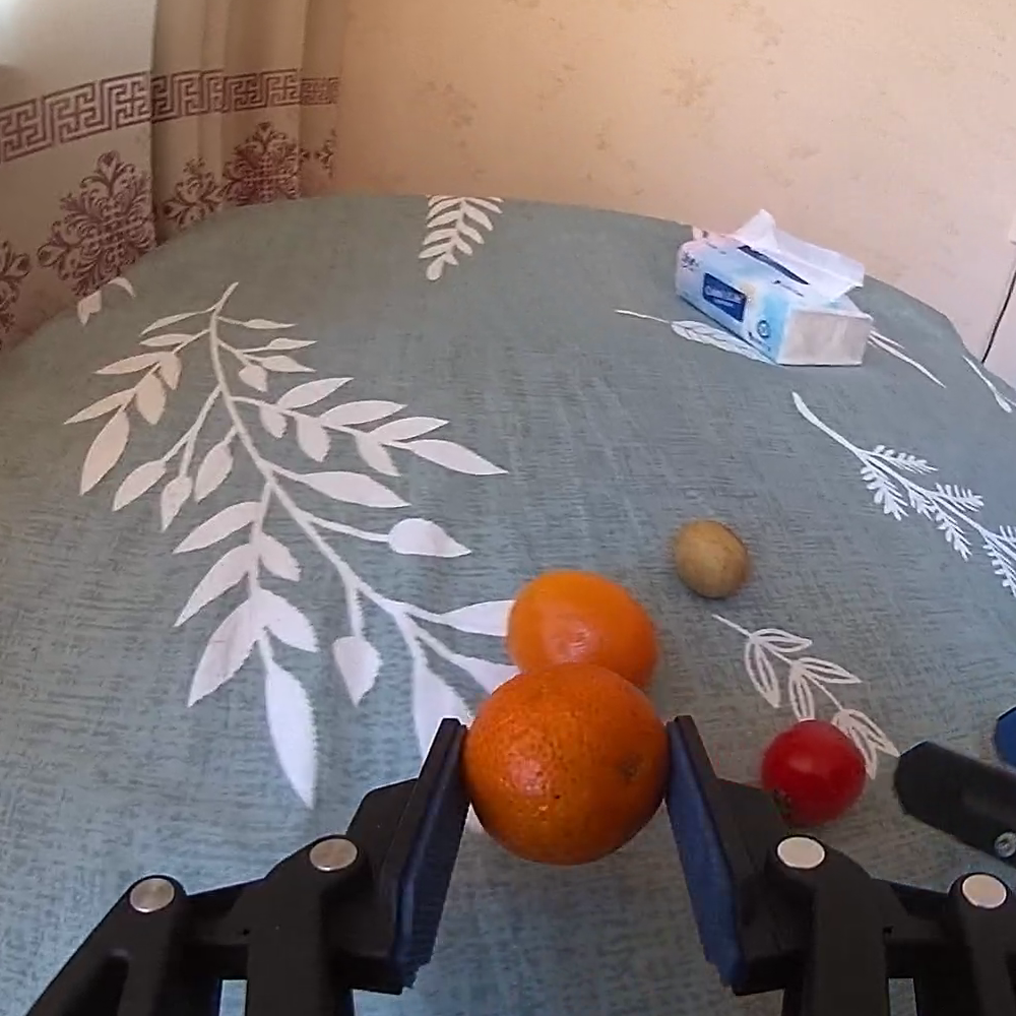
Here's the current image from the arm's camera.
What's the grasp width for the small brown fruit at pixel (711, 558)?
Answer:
0.028 m
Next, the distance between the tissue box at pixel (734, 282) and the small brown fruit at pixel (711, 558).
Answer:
0.269 m
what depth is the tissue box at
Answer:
0.379 m
